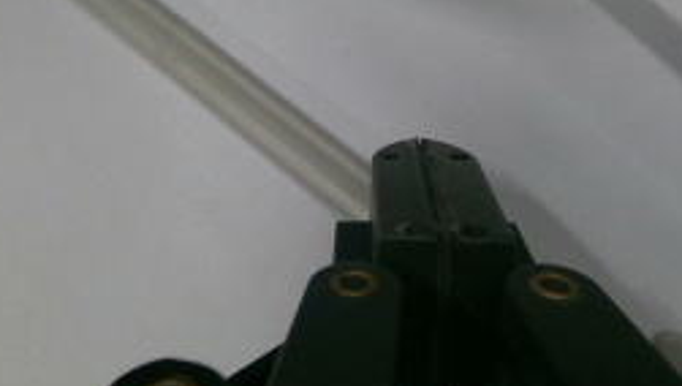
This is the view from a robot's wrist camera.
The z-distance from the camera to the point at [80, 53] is 15.1cm.
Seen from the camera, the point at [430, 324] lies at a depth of 8.0cm.
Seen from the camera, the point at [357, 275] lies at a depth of 7.4cm.
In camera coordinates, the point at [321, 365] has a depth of 6.0cm.
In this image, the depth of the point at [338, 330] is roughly 6.5cm.
